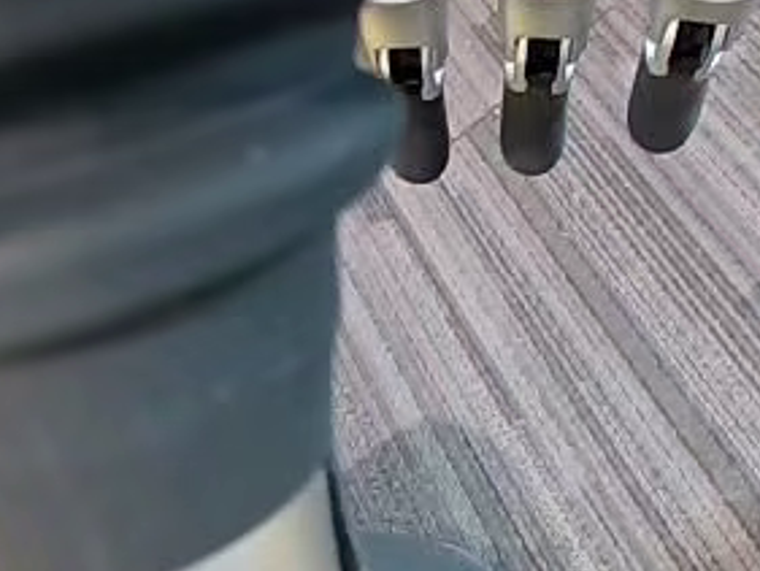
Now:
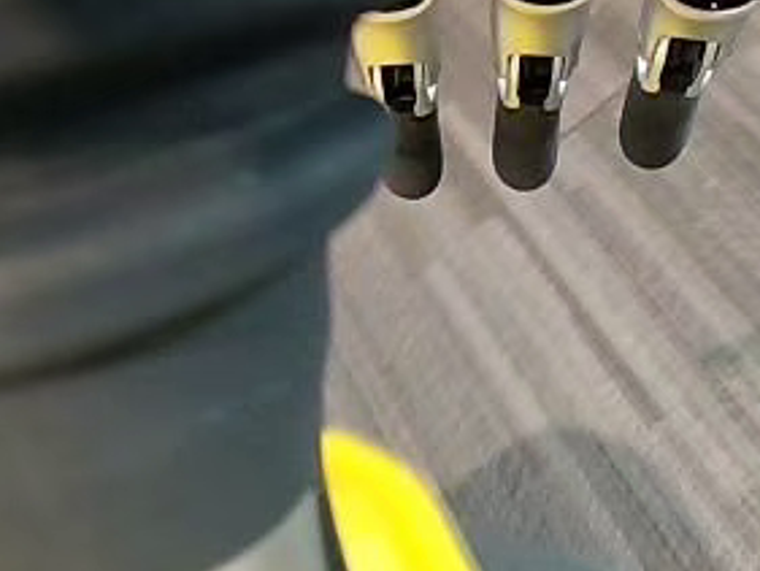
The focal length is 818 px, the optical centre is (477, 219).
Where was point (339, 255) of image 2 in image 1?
hidden
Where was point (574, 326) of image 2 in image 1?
[453, 319]
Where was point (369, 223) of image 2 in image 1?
hidden
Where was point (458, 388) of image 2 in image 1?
[350, 373]
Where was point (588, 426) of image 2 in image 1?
[458, 412]
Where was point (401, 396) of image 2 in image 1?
hidden
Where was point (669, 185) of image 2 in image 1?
[544, 190]
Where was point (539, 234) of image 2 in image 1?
[429, 231]
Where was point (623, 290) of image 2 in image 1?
[497, 288]
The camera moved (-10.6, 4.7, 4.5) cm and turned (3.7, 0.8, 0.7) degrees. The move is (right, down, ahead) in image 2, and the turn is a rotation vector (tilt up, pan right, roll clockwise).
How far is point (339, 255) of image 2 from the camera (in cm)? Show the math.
Same point in image 1: hidden, so can't triangulate
Estimated depth: about 78.3 cm
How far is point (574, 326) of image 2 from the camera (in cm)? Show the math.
Same point in image 1: (453, 319)
Lens distortion: small
Without the rotation = (453, 319) rotated by (-3.7, -0.8, -0.7) degrees = (443, 374)
Disparity in x = 443 - 574 = -131 px
Pixels from centre = 443 - 477 = -34 px
Depth = (focal length * move right - pixels from centre * move ahead) / disparity = (818 * (-10.6) - (-34) * 4.5) / (-131) = (-8670.8 - (-153)) / (-131) = -8517.8 / (-131) = 65.0 cm
